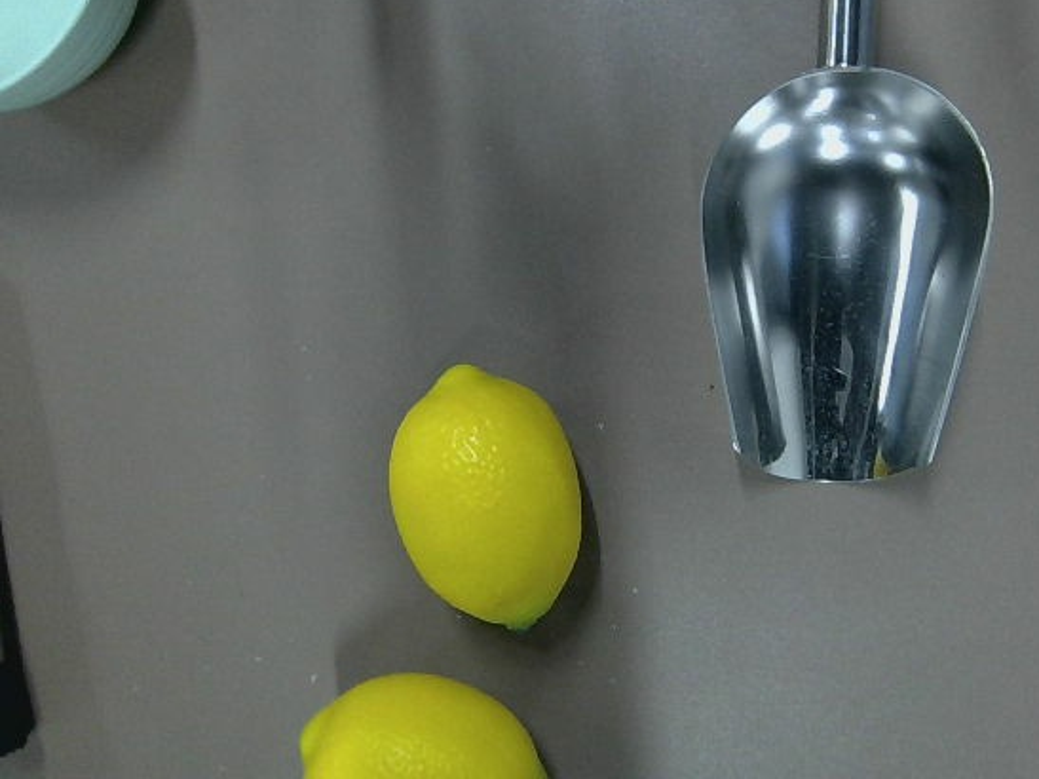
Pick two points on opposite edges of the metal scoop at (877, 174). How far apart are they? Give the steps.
Physical size ~ 9.4 cm
Edge pixels: (707, 174), (990, 174)
Size in the image = 990 - 707 = 283 px
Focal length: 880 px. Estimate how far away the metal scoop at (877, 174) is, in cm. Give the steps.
Distance = focal length * physical size / size in the image = 880 * 9.4 / 283 = 29.2 cm
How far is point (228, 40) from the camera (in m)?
0.369
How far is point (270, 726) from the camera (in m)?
0.355
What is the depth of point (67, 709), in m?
0.365
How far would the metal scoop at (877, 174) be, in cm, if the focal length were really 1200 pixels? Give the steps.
Distance = focal length * physical size / size in the image = 1200 * 9.4 / 283 = 39.9 cm
